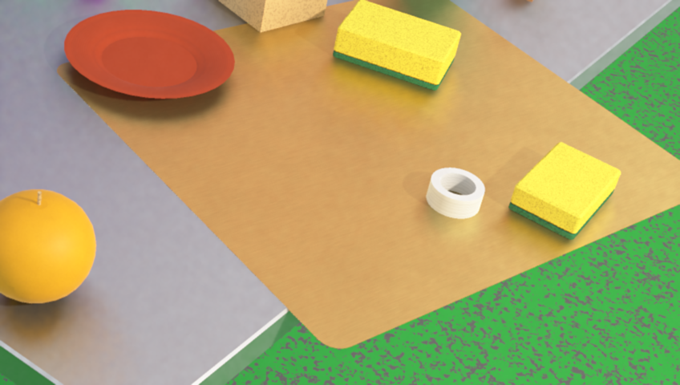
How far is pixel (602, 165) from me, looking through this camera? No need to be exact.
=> around 111 cm
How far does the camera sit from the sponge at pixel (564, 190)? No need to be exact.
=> around 107 cm
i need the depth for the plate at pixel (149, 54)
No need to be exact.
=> around 117 cm
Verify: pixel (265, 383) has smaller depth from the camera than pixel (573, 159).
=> no
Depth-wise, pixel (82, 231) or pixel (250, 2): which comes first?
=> pixel (82, 231)
